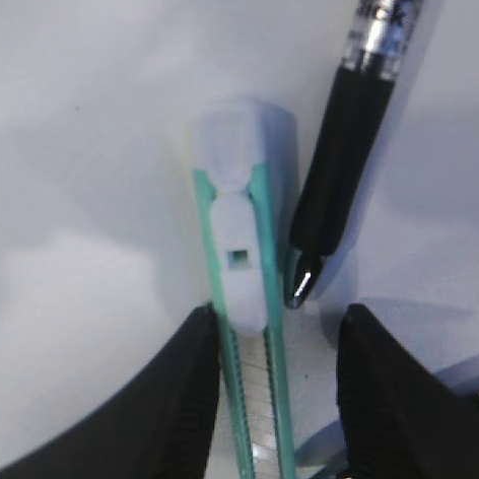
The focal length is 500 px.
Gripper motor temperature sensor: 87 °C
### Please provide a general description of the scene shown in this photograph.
A utility knife with a teal and white body lies on a plain white surface, with a pen resting beside it. The two fingers of a gripper extend into view from the lower part of the photograph.

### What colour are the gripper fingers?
Black

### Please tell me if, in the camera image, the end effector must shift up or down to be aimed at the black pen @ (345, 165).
Up.

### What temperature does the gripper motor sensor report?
The gripper motor sensor reports a temperature of 87 °C.

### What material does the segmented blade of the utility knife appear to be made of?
Metal

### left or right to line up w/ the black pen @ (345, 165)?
Right.

